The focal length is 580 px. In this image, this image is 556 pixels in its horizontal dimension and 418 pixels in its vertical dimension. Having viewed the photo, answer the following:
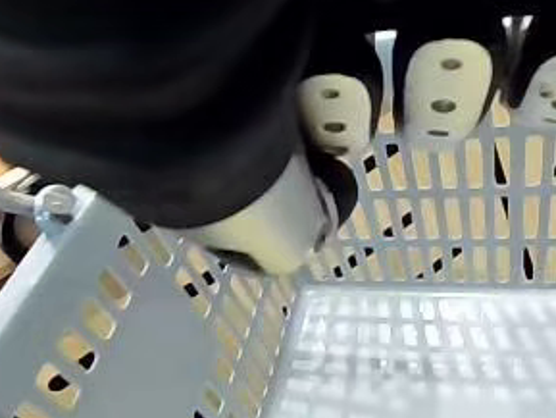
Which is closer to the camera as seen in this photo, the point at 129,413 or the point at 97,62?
the point at 97,62

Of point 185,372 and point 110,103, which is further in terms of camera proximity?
point 185,372

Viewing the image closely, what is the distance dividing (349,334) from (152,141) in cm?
33.4

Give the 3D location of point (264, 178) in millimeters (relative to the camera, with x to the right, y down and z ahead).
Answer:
(-2, -4, 82)

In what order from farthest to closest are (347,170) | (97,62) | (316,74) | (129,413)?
(129,413)
(347,170)
(316,74)
(97,62)

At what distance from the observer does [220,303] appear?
32.9 centimetres

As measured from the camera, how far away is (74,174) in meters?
0.07

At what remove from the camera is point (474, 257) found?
13.86 inches

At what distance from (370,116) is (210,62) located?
4.1 centimetres

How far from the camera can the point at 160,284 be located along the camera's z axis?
0.907 ft

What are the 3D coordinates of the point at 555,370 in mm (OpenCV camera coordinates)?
(157, 91, 325)

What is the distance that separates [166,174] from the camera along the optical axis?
7.0cm

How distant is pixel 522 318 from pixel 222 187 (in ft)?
1.06

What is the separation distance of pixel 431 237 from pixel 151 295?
17.3 centimetres

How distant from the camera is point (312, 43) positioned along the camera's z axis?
0.08 m

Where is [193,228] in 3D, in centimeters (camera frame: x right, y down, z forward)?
(-1.2, 0.3, 8.8)

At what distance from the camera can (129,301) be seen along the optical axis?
0.26m

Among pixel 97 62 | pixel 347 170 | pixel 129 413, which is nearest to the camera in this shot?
pixel 97 62

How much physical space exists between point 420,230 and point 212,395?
5.93 inches

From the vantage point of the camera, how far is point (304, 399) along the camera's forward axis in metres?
0.36

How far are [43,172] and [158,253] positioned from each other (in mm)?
206

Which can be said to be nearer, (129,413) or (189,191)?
(189,191)

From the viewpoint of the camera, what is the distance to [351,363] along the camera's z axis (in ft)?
1.21
